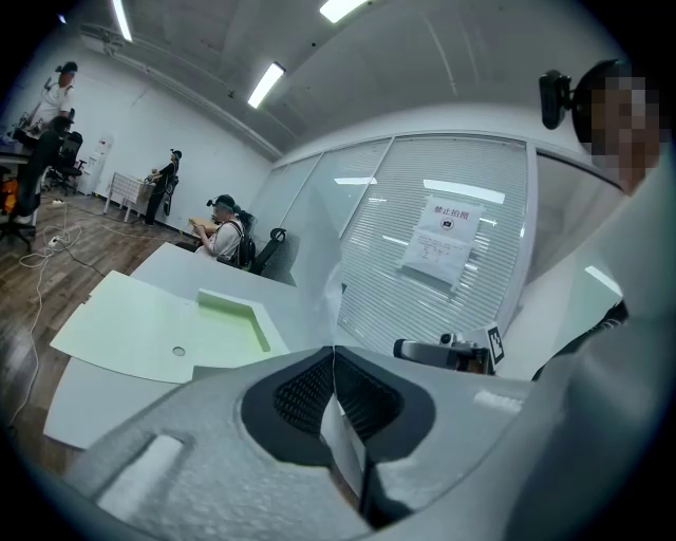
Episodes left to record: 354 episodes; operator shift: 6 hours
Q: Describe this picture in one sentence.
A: A wide fisheye view from a gripper shows a white-walled room with tables, several people wearing headgear, and a glass partition with blinds and a paper sign.
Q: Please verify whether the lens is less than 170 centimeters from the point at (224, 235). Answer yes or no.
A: Yes.
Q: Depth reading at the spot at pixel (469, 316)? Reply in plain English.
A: It's roughly 59.2 centimeters from the lens.
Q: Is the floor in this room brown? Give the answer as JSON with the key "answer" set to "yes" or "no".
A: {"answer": "yes"}
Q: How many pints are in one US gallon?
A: 8 pints
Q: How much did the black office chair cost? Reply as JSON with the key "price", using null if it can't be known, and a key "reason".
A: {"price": null, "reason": "The photo doesn't show what the chair cost."}
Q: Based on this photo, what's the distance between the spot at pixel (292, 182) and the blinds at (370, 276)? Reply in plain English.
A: 215.1 centimeters
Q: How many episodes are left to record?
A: 354 episodes
